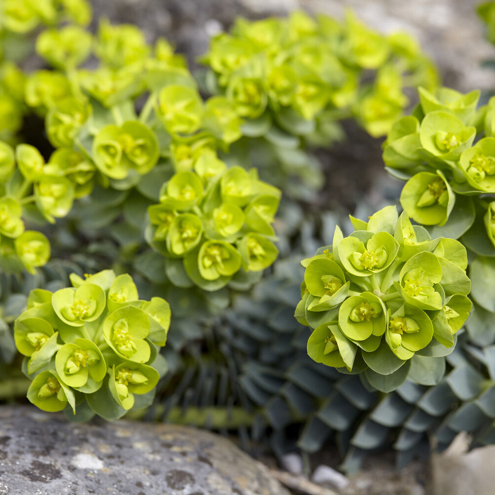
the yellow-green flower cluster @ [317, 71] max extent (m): 0.11
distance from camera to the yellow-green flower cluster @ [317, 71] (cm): 33
